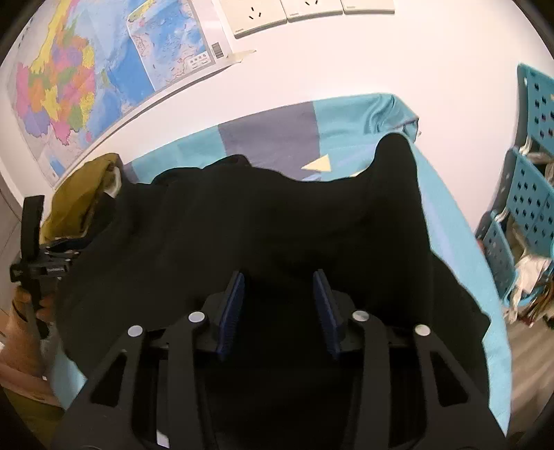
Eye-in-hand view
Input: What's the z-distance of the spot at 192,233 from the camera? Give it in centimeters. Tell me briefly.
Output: Around 16 centimeters.
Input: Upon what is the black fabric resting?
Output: The teal and grey striped cloth
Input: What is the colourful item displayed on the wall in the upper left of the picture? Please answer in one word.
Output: Map
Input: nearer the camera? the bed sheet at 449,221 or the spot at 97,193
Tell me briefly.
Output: the bed sheet at 449,221
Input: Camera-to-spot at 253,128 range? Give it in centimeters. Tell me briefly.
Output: About 32 centimeters.
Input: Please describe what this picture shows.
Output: A large piece of black fabric lies draped over a surface covered with teal and grey striped cloth, with a white wall behind it, a colourful map at the upper left and teal perforated plastic at the right.
